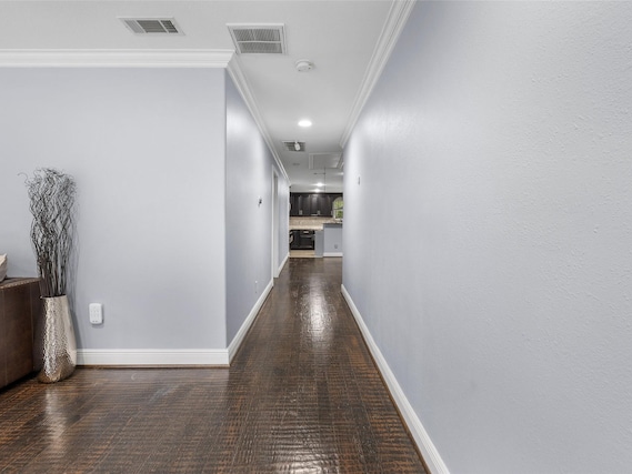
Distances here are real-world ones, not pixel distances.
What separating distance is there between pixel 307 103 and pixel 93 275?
2.62 metres

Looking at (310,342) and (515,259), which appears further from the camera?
(310,342)

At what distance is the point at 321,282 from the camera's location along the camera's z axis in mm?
5985

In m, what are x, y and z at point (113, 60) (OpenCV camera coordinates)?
(-1.58, -1.38, 2.39)

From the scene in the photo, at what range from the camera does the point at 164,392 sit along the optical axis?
2134mm

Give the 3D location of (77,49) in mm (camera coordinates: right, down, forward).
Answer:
(-1816, -1424, 2308)

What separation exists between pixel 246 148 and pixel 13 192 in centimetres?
197

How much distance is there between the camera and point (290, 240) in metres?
11.4

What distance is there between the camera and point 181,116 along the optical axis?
2455mm

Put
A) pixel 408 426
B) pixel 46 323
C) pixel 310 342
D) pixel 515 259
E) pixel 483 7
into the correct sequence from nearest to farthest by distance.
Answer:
1. pixel 515 259
2. pixel 483 7
3. pixel 408 426
4. pixel 46 323
5. pixel 310 342

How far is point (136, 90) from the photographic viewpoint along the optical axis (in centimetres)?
244

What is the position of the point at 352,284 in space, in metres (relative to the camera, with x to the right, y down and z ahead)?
(0.47, 0.62, 4.01)

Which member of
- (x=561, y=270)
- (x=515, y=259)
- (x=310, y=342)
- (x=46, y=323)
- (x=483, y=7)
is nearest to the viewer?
(x=561, y=270)

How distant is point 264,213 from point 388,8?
335 centimetres

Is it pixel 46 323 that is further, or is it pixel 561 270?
pixel 46 323

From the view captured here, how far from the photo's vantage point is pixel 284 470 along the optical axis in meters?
1.48

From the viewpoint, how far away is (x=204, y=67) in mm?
2428

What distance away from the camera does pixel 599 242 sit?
0.65 metres

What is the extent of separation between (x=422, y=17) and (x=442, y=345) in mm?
1615

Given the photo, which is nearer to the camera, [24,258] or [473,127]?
[473,127]

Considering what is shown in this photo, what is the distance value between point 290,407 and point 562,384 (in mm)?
1605

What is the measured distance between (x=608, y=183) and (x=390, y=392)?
6.18 feet

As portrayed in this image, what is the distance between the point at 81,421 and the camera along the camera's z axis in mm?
1809
